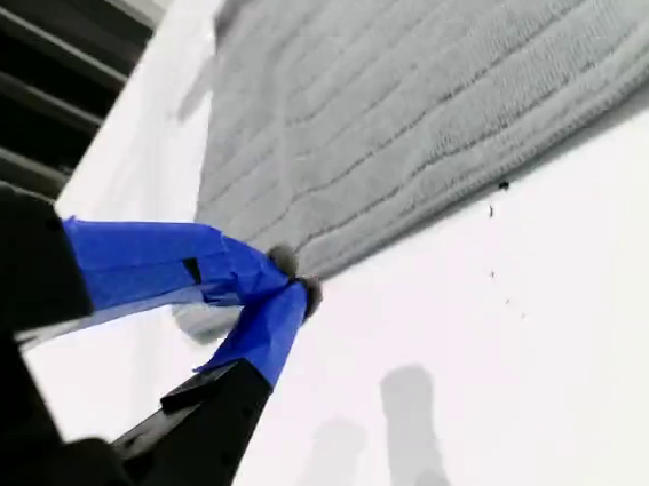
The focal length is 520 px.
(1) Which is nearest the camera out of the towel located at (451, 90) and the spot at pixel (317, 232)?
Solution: towel located at (451, 90)
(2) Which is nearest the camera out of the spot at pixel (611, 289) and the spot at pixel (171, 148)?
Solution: spot at pixel (611, 289)
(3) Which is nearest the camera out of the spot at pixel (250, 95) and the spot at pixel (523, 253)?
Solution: spot at pixel (523, 253)
